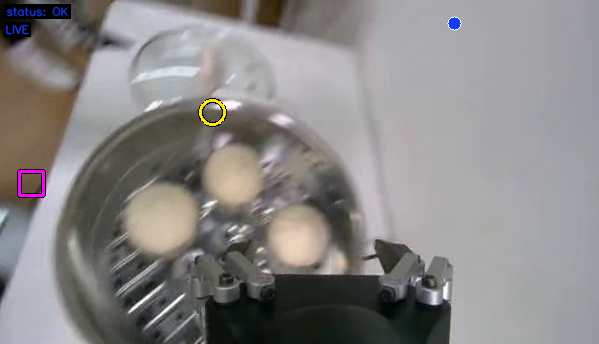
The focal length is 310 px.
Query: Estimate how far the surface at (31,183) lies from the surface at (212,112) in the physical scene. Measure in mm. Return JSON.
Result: {"value_mm": 1200}
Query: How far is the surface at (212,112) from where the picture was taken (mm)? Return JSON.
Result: {"value_mm": 380}
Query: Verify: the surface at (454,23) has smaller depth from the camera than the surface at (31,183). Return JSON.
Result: {"value": true}
